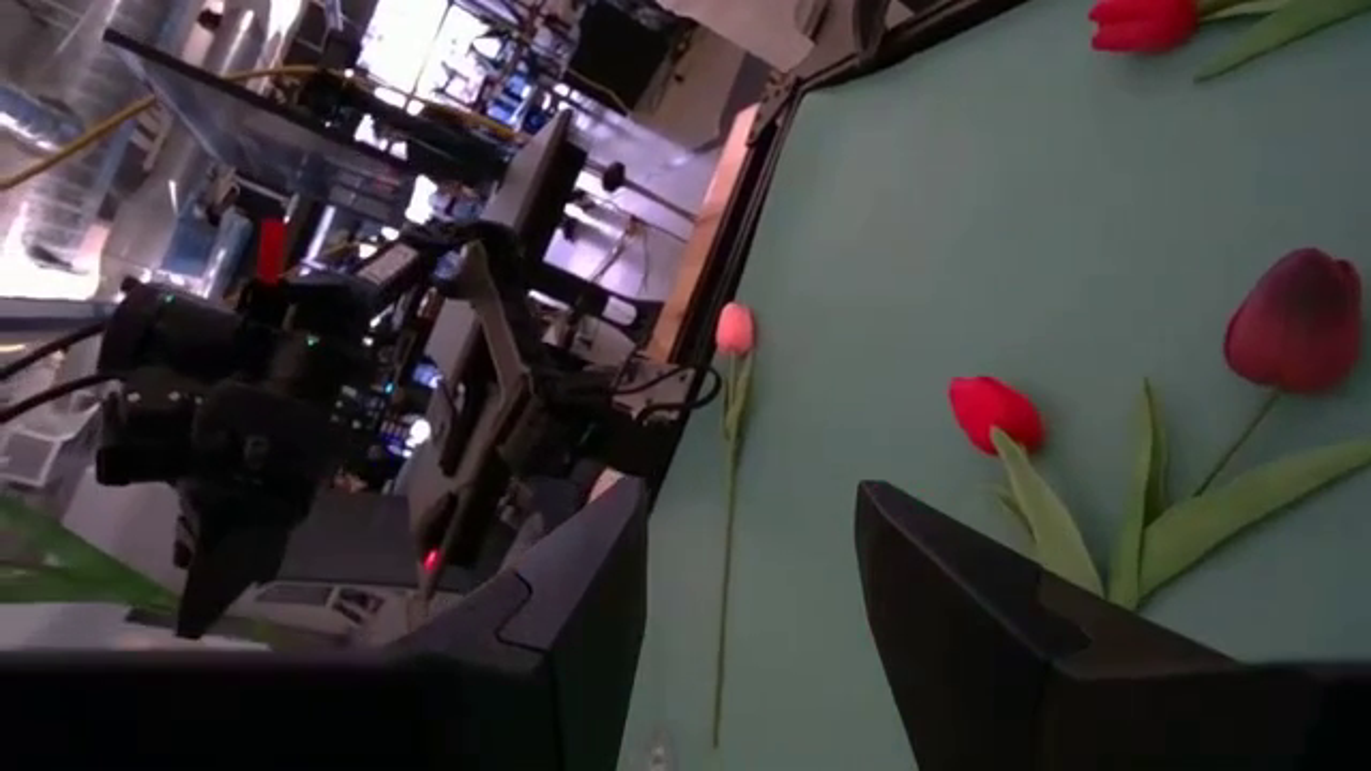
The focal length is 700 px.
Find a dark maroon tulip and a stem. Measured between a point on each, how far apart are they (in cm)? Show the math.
Dark maroon tulip: pixel (1292, 343), depth: about 22.3 cm
Stem: pixel (1269, 403), depth: about 24.8 cm
Gap across the image: about 2.4 cm
Depth gap = 24.8 - 22.3 = 2.5 cm
Total distance = sqrt(gap across the image^2 + depth gap^2) = sqrt(2.4^2 + 2.5^2) = 3.5 cm
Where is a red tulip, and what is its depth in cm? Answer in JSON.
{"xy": [992, 405], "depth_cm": 31.6}
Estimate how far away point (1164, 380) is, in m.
0.283
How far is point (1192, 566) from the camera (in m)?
0.250
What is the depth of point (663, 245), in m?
3.392
